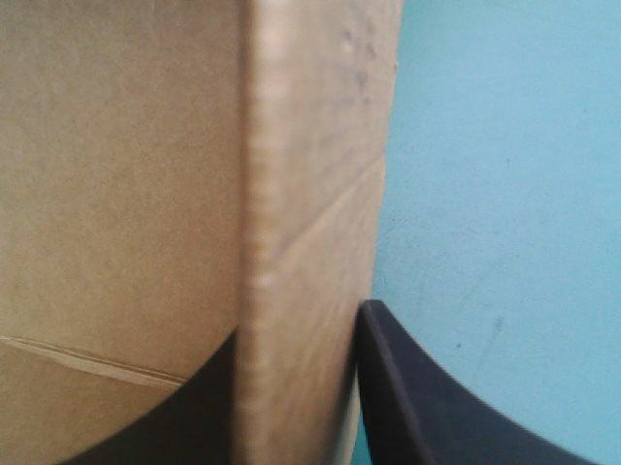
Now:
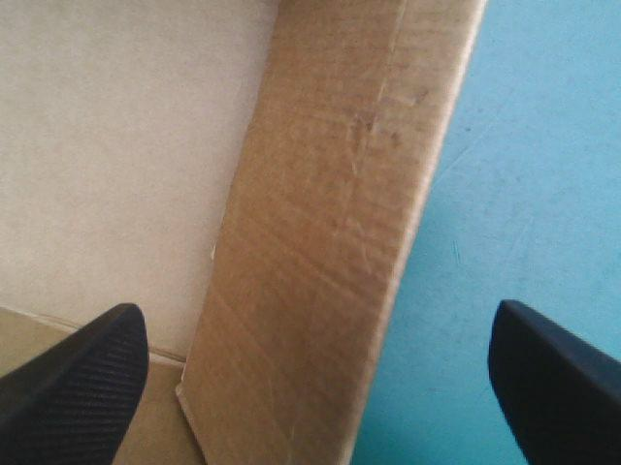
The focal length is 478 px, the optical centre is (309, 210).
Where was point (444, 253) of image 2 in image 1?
[376, 280]
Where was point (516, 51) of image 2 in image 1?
[413, 187]
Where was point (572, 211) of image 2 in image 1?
[442, 264]
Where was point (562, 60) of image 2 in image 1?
[435, 193]
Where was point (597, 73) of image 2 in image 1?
[452, 200]
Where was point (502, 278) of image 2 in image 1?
[406, 296]
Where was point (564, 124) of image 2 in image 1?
[436, 222]
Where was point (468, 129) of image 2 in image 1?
[390, 220]
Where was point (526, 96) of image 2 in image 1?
[418, 207]
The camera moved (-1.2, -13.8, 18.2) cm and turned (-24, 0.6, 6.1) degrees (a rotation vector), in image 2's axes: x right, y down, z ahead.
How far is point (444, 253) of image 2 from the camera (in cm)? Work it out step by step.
In image 1: (376, 280)
Lens distortion: small
Corrected for the turn = (376, 280) rotated by (24, -0.6, -6.1) degrees = (369, 69)
Shift in y = 69 - 253 = -184 px
Pixels from centre = 69 - 210 = -141 px
Depth = (focal length * move down - pixels from centre * move ahead) / shift = (478 * (-13.8) - (-141) * 18.2) / (-184) = (-6596.4 - (-2566.2)) / (-184) = -4030.2 / (-184) = 21.9 cm
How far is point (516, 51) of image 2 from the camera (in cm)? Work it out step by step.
In image 1: (413, 187)
Lens distortion: small
Corrected for the turn = (413, 187) rotated by (24, -0.6, -6.1) degrees = (405, -43)
Shift in x = 405 - 516 = -111 px
Pixels from centre = 405 - 309 = 96 px
Depth = (focal length * move right - pixels from centre * move ahead) / shift = (478 * (-1.2) - 96 * 18.2) / (-111) = (-573.6 - 1747.2) / (-111) = -2320.8 / (-111) = 20.9 cm
